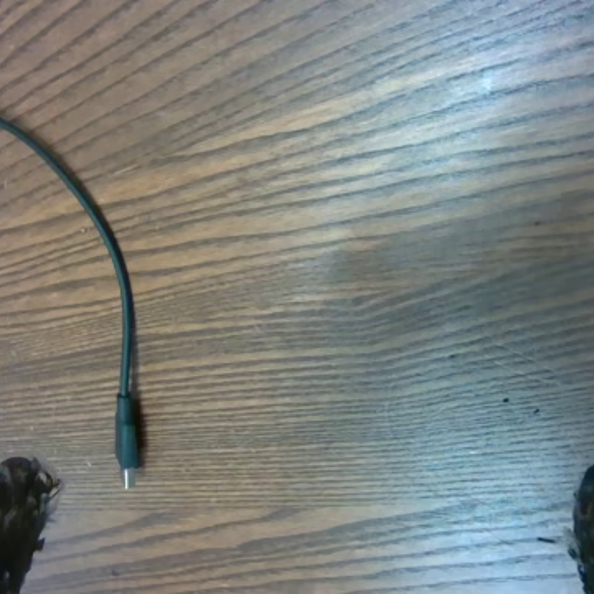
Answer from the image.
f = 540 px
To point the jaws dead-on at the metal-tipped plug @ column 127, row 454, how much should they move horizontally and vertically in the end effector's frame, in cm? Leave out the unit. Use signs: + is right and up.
[-9.3, -10.7]
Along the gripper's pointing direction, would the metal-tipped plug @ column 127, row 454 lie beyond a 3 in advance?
Yes.
